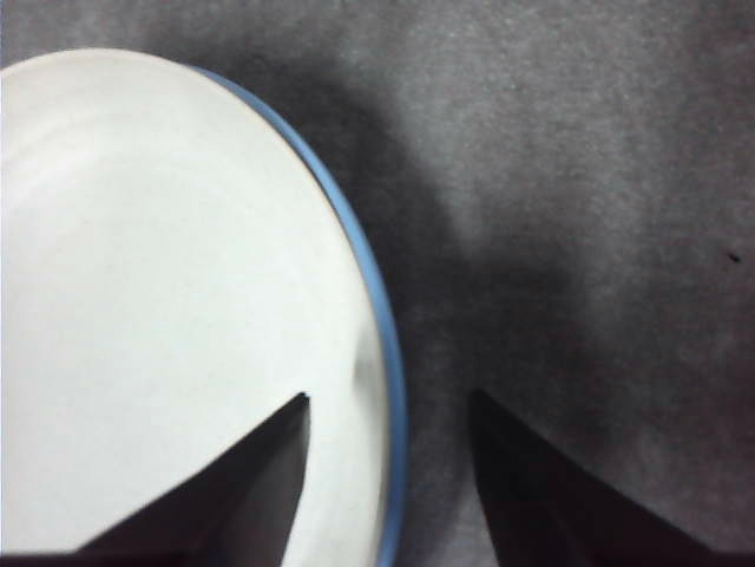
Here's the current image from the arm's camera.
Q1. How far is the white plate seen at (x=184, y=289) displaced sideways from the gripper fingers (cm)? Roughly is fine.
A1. 6 centimetres left

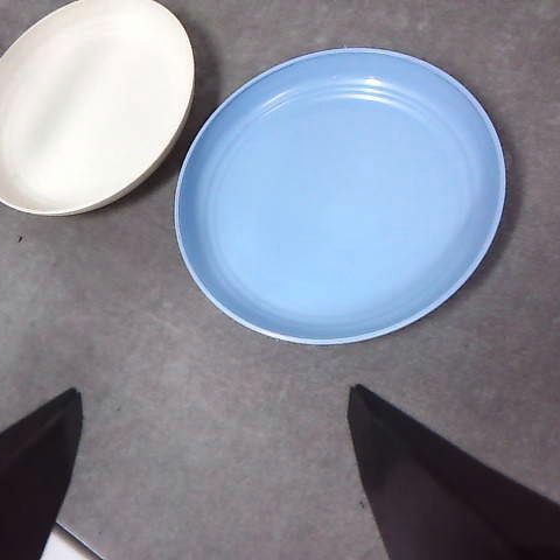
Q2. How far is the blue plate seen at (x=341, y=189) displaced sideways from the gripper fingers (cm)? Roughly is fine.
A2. 8 centimetres right

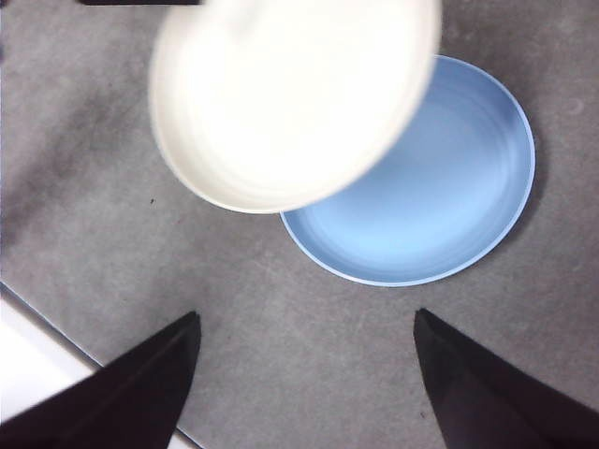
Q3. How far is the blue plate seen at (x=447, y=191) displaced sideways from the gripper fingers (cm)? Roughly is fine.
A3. 11 centimetres right

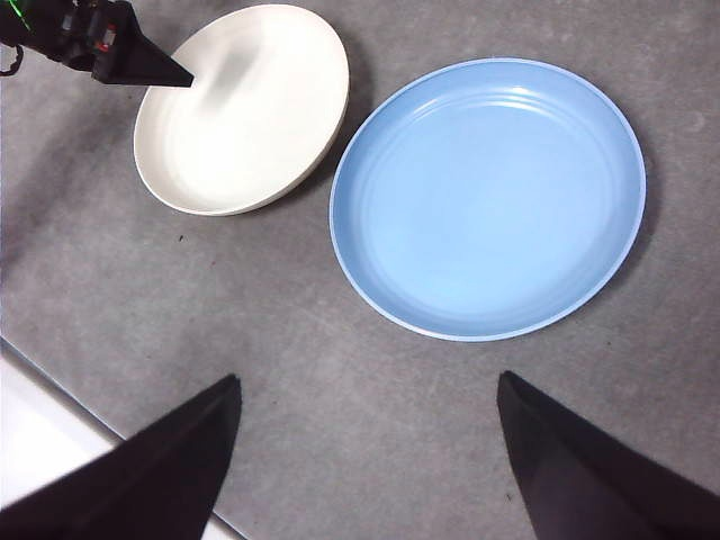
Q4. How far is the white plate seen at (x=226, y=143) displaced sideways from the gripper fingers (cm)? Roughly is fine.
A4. 12 centimetres left

